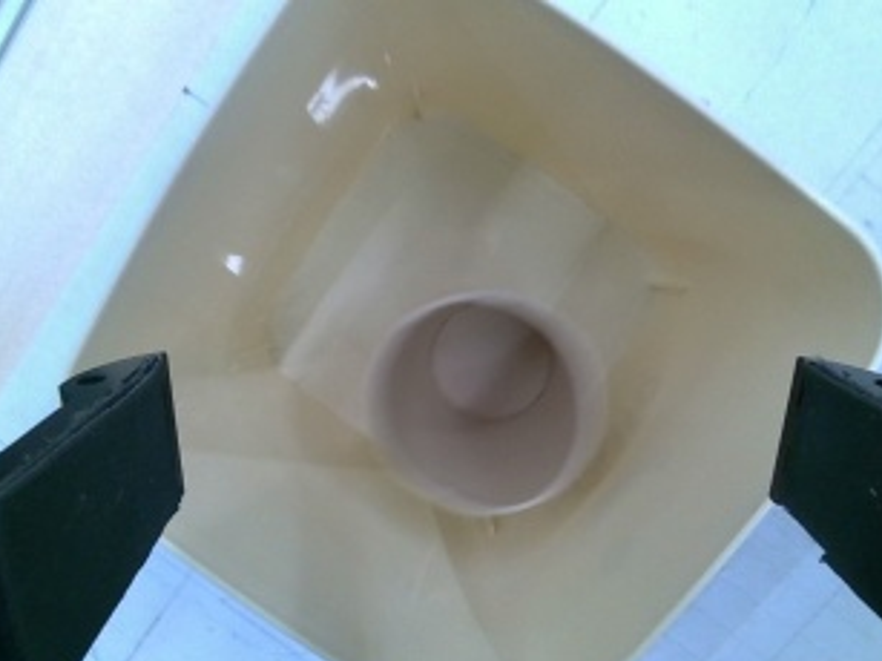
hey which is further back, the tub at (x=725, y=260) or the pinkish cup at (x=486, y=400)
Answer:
Between the pinkish cup at (x=486, y=400) and the tub at (x=725, y=260), the one that lies farther from the camera is the pinkish cup.
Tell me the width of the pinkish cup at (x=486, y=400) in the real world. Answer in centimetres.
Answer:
The physical width of the pinkish cup at (x=486, y=400) comes out to 10.5 centimetres.
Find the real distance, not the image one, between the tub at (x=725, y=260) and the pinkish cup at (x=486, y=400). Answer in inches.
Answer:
A string stretched from the tub at (x=725, y=260) to the pinkish cup at (x=486, y=400) would measure 4.7 inches.
